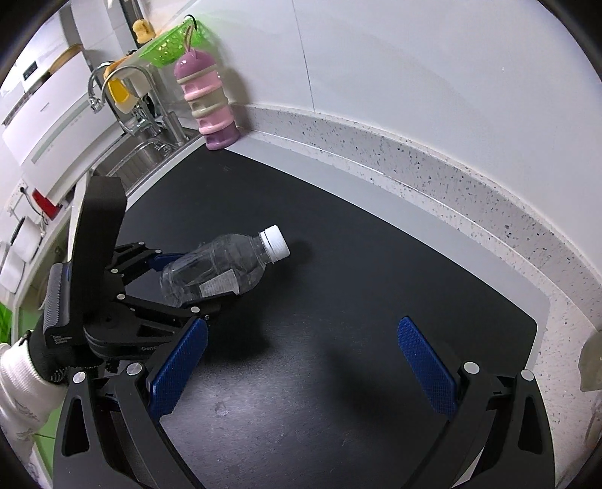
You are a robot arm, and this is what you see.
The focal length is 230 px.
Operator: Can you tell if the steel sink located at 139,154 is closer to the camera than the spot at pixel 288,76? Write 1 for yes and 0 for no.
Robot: 0
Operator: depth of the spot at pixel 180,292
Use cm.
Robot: 18.5 cm
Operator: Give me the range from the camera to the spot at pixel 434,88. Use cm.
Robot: 15.5 cm
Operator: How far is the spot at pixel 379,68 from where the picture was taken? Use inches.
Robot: 7.0 in
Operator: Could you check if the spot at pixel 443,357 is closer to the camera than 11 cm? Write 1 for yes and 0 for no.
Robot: 1
